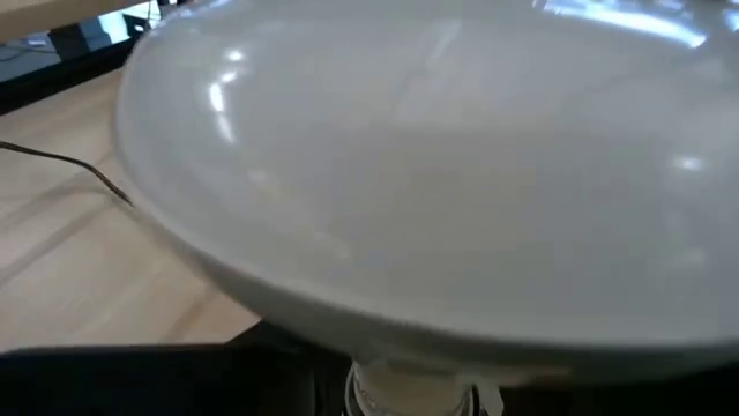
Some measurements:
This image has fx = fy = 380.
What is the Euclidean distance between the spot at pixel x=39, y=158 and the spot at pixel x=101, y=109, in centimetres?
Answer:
9.6 cm
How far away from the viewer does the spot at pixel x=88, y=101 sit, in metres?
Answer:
0.404 m
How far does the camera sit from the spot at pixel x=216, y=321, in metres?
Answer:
0.220 m
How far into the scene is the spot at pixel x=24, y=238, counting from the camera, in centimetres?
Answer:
25.3 cm
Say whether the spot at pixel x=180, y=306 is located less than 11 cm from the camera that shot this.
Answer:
No
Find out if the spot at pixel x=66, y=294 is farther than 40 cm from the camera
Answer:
No
